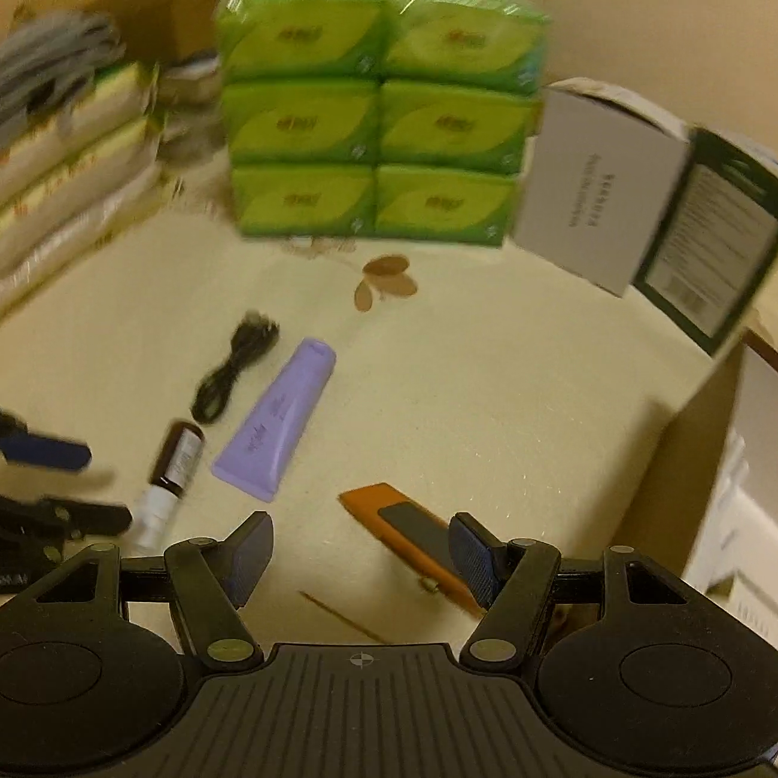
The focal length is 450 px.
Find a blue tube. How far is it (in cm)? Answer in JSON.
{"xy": [257, 455], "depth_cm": 26.5}
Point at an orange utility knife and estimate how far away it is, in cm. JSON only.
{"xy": [397, 519], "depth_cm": 23.8}
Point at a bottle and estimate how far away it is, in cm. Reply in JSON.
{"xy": [181, 452], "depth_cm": 25.2}
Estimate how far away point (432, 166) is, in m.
0.350
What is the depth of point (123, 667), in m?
0.049
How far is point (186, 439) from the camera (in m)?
0.256
